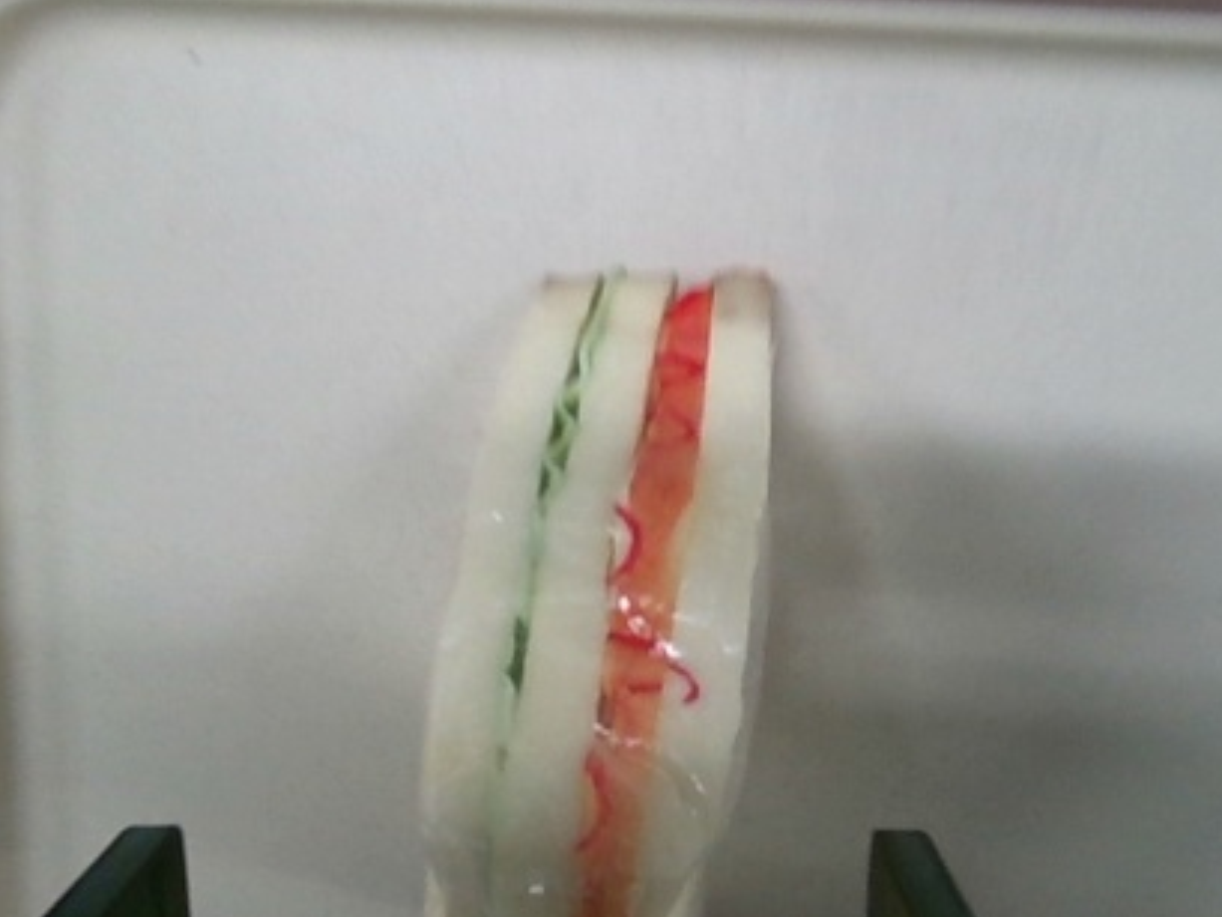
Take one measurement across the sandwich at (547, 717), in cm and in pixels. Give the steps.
Real size ≈ 4.5 cm
Endpoints: (429, 702), (743, 743)
Size in the image = √((743 - 429)² + (743 - 702)²) = 317 px
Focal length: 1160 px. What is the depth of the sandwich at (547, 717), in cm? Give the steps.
Depth = focal length × real size / size in the image = 1160 × 4.5 / 317 = 16.5 cm
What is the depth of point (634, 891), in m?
0.161
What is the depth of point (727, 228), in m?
0.230
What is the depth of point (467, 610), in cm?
17.1
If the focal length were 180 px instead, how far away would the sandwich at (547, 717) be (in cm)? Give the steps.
Depth = focal length × real size / size in the image = 180 × 4.5 / 317 = 2.6 cm
